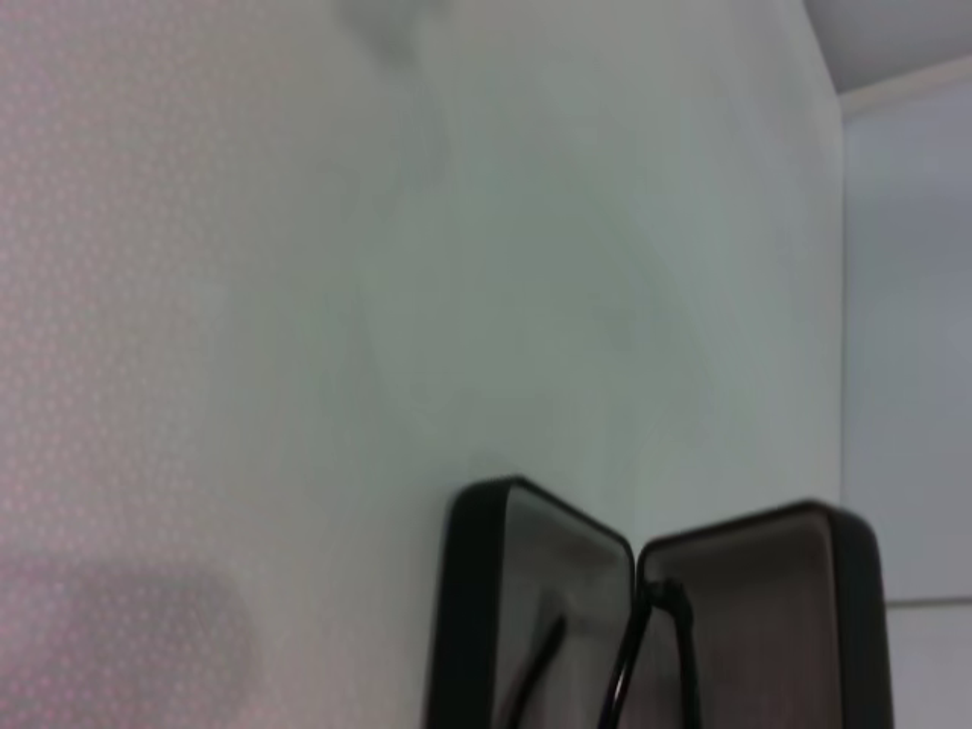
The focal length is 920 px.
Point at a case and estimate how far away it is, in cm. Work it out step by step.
Pixel: (781, 583)
Endpoints: (439, 602), (883, 602)
Size in pixels = 883 - 439 = 444 px
True size ≈ 9.0 cm
Distance from the camera = focal length · true size / size in pixels = 920 · 9.0 / 444 = 18.6 cm
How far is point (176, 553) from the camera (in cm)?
13.4
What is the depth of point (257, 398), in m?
0.150
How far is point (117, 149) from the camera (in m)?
0.134
